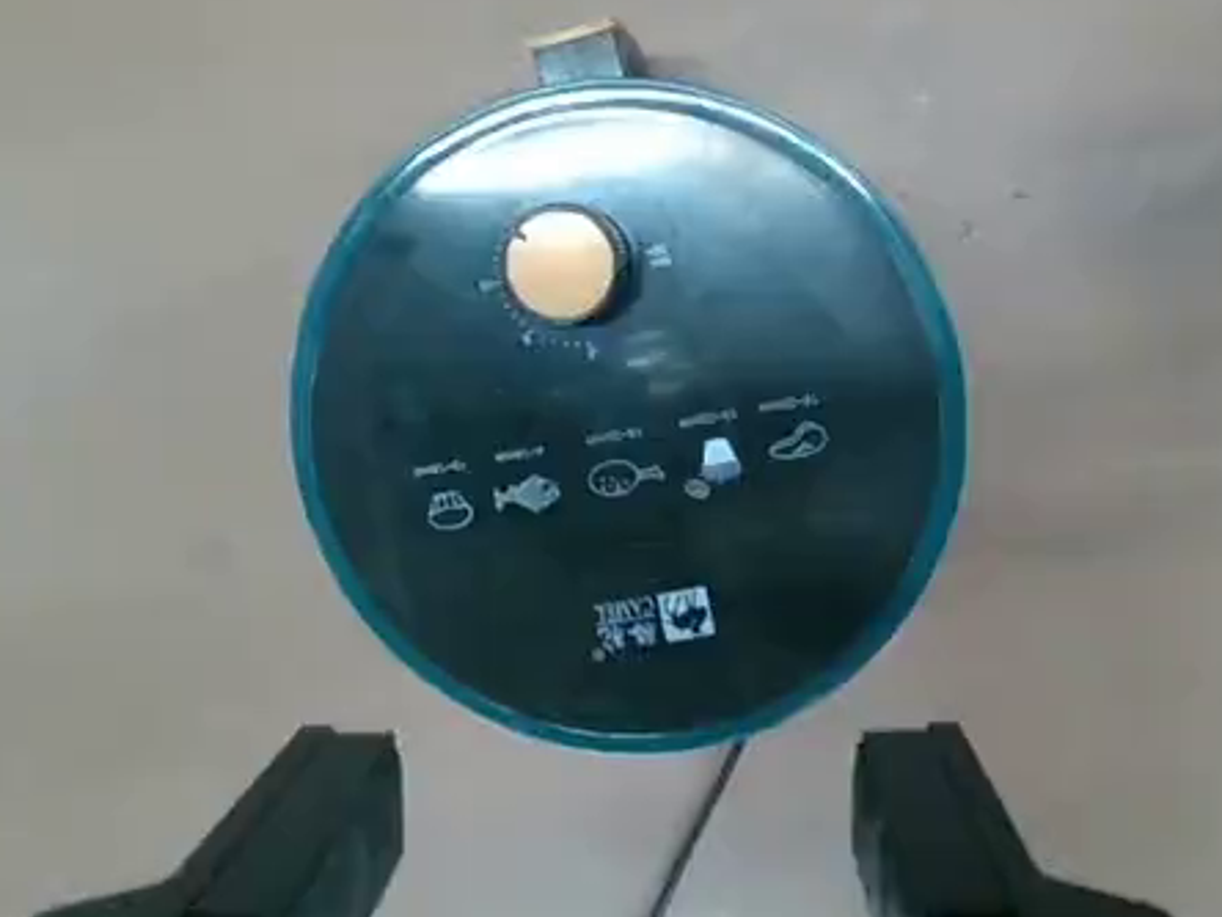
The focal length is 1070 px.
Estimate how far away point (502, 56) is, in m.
0.569
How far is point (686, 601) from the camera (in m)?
0.331
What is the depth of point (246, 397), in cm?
61.3
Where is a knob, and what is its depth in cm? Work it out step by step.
Position in the image: (562, 251)
Opposite edges: (511, 237), (616, 290)
Span in pixels = sqrt((616 - 511)^2 + (290 - 237)^2) = 118 px
Real span ≈ 3.3 cm
Depth = focal length * real span / span in pixels = 1070 * 3.3 / 118 = 29.9 cm
